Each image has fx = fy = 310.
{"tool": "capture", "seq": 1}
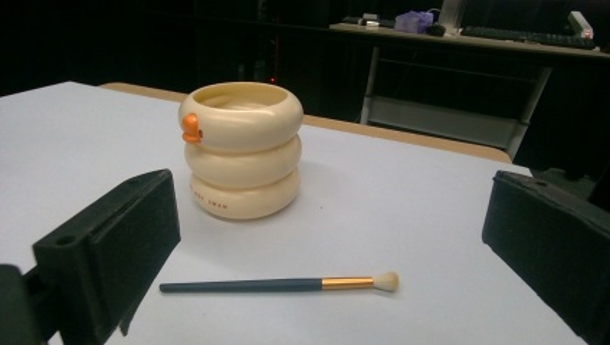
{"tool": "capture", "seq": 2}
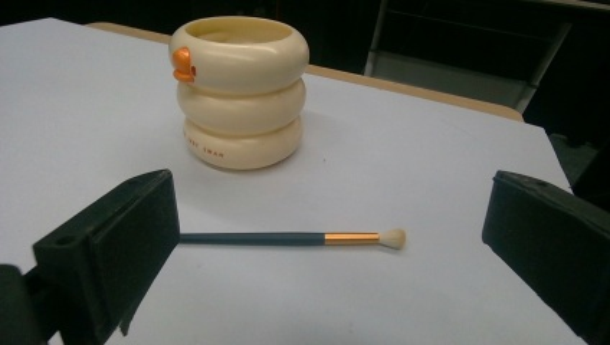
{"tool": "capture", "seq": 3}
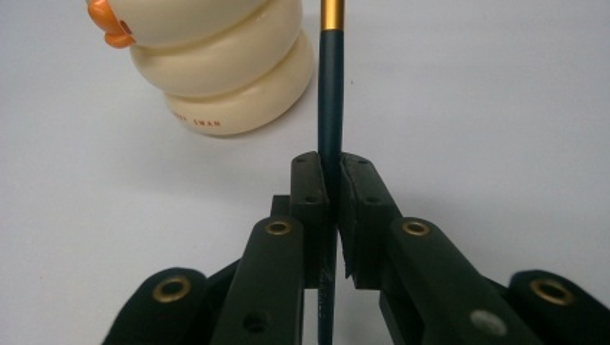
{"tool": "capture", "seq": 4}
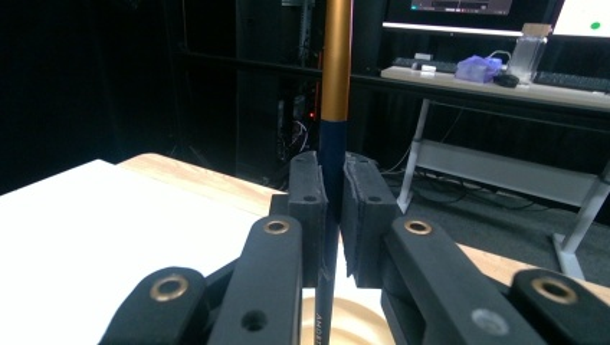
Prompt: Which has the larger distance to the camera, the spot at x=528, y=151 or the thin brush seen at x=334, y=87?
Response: spot at x=528, y=151

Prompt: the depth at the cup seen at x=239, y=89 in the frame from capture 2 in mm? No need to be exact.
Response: 206

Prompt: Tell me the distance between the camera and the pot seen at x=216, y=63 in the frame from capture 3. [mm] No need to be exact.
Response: 150

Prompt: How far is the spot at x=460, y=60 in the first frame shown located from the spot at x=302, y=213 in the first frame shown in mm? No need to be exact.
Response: 1478

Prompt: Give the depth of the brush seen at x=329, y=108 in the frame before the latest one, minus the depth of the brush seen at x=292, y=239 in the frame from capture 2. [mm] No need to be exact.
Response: -112

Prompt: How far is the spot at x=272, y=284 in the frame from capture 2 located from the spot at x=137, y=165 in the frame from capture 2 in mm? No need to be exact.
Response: 154

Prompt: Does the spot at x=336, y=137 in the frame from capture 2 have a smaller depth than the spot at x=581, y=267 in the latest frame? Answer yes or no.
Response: Yes.

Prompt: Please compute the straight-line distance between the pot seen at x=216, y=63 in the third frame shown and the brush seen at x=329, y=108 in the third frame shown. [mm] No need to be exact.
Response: 87

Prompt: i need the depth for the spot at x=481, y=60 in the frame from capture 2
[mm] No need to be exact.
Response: 1427

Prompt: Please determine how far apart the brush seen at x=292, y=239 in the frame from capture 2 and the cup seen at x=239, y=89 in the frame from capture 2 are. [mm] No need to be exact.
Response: 104

